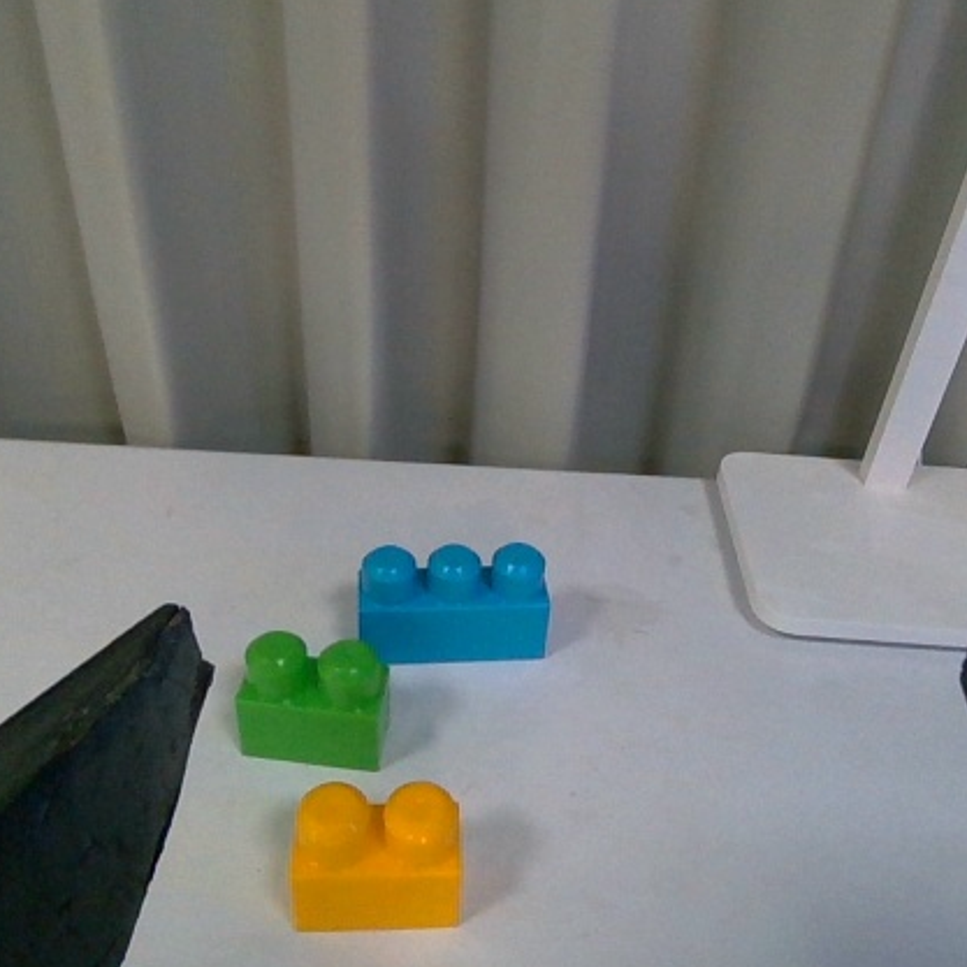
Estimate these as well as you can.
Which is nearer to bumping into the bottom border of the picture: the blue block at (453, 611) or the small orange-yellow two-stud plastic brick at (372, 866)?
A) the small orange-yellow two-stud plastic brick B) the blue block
A
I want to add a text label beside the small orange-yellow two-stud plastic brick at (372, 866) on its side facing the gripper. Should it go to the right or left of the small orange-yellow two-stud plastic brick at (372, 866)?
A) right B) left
A
